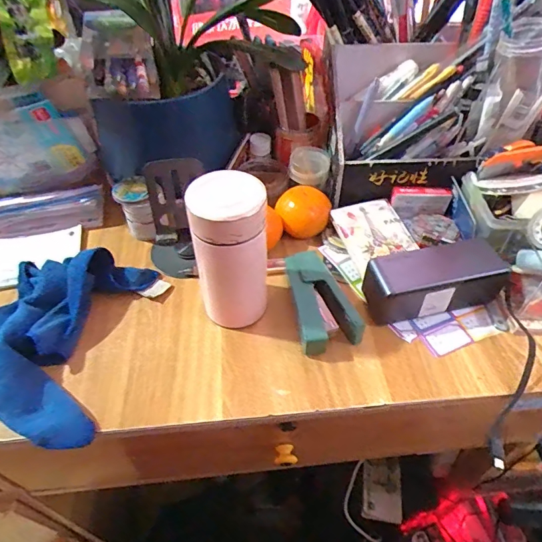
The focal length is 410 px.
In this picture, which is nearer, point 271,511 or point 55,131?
point 55,131

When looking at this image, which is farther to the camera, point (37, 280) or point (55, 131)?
point (55, 131)

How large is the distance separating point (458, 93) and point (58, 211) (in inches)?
19.26

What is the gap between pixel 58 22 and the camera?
0.426 metres

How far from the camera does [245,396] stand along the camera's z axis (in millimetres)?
365

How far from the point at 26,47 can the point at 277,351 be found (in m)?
0.382

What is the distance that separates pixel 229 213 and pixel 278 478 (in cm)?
77.0

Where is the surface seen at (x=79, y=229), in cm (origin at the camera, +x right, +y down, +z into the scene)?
(-23.9, -5.1, 51.6)

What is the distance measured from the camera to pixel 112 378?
1.260 ft

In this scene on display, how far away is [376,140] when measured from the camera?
0.476 metres

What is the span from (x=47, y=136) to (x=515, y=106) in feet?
1.724

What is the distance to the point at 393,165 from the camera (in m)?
0.469

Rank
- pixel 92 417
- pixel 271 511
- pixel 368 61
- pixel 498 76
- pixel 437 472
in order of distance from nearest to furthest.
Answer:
pixel 92 417, pixel 498 76, pixel 368 61, pixel 437 472, pixel 271 511

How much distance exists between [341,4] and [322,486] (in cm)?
88.2

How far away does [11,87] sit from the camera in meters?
0.452

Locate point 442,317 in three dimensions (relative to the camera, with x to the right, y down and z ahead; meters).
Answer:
(0.172, 0.047, 0.416)

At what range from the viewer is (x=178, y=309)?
436 mm

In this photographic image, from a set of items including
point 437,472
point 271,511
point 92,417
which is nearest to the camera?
point 92,417

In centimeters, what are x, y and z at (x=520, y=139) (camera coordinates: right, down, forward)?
(26.2, -13.8, 43.4)

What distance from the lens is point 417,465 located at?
3.248ft

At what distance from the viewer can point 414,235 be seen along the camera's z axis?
0.476m

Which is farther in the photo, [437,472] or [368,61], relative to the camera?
[437,472]

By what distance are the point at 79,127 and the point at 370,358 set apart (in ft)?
1.475
